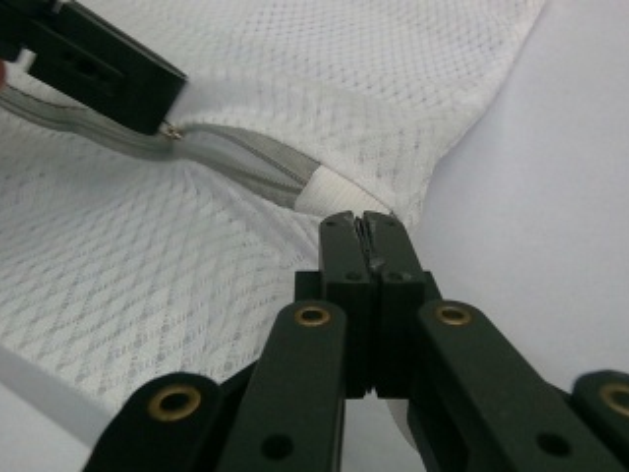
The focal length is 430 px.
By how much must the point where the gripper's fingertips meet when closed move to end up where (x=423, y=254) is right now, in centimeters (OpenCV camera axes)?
(2.9, 0.1, 5.5)

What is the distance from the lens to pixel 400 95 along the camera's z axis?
218 mm

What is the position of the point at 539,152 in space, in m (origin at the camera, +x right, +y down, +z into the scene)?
(0.110, -0.041, 0.204)

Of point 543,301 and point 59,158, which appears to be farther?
point 59,158

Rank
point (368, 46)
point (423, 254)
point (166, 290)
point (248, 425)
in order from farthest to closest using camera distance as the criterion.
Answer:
point (368, 46)
point (423, 254)
point (166, 290)
point (248, 425)

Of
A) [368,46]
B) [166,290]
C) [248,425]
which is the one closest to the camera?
[248,425]

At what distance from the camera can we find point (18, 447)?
127mm

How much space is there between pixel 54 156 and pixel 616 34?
1.113 feet

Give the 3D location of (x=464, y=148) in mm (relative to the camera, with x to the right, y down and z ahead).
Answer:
(73, -42, 204)

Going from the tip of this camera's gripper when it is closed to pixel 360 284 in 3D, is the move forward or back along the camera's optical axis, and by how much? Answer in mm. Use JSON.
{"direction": "back", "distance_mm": 35}

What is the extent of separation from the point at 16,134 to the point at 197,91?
0.269 feet

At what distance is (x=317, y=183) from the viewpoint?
0.145 metres

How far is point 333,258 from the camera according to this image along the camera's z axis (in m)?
0.085

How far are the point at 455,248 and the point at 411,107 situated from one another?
0.081 m

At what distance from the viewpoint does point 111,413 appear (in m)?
0.128

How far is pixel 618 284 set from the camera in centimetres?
16.0

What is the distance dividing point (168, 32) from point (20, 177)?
11.9 centimetres

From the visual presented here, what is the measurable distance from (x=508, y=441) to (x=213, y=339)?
0.093 metres

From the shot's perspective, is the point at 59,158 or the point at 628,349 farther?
the point at 59,158

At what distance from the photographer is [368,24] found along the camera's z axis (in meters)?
0.263

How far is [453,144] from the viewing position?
0.642 ft

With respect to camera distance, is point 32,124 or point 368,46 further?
point 368,46

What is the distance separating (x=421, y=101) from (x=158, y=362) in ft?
0.563

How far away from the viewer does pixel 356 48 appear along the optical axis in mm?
247

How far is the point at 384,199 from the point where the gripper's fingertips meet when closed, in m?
0.041

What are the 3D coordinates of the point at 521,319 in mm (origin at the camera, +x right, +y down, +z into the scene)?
(75, 30, 151)

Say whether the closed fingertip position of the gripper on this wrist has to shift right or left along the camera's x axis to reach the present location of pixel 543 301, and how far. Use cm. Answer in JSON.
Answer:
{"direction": "right", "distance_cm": 7.2}
